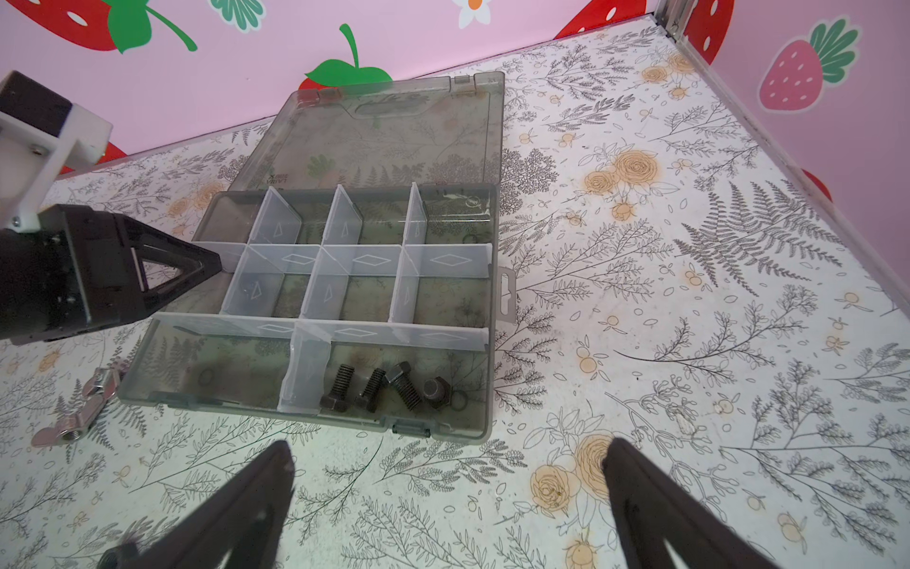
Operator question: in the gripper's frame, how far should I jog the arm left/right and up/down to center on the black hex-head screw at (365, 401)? It's 2.5 in to the left and 4.2 in down.
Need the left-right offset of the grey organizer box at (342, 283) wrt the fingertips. I'd say 4.0 in to the left.
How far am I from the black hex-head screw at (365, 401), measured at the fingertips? approx 6.9 in
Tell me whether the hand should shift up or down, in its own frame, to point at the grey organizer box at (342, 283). In gripper coordinates, pointing straight at the grey organizer box at (342, 283) requires the gripper to move down.
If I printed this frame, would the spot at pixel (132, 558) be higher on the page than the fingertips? No.
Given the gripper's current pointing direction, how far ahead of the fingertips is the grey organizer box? It's 8.4 in.
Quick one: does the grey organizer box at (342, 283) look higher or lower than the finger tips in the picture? In the picture, the grey organizer box at (342, 283) appears higher than the finger tips.
